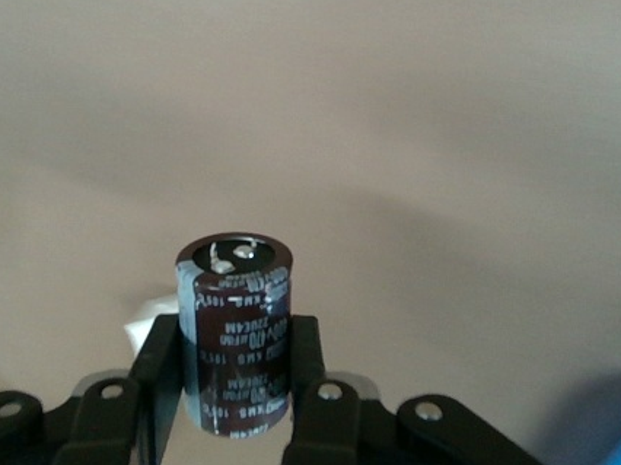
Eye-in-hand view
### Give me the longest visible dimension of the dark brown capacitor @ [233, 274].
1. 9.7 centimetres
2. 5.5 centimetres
2. 5.5 centimetres

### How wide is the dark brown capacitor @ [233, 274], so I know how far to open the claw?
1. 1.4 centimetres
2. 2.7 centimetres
2. 2.7 centimetres

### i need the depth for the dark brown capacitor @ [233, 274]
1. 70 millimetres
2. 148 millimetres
2. 148 millimetres

